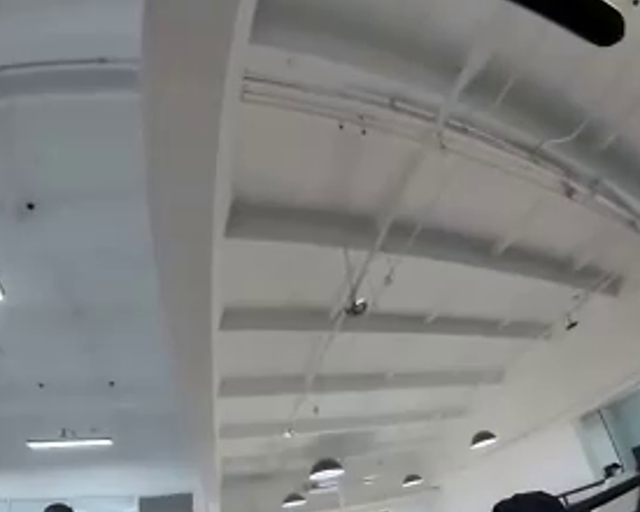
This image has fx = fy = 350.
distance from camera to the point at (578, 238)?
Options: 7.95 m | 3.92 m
3.92 m

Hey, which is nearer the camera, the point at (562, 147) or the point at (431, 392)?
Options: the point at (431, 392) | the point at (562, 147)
the point at (562, 147)

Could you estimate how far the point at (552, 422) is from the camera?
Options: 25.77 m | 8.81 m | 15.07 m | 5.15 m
5.15 m

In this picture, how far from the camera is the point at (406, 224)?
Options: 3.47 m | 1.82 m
3.47 m

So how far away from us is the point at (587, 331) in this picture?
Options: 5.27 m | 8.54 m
5.27 m

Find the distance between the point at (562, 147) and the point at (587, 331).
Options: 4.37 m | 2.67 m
4.37 m

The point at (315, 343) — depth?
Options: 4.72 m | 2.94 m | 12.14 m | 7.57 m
4.72 m

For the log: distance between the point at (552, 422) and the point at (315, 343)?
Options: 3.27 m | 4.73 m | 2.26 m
4.73 m

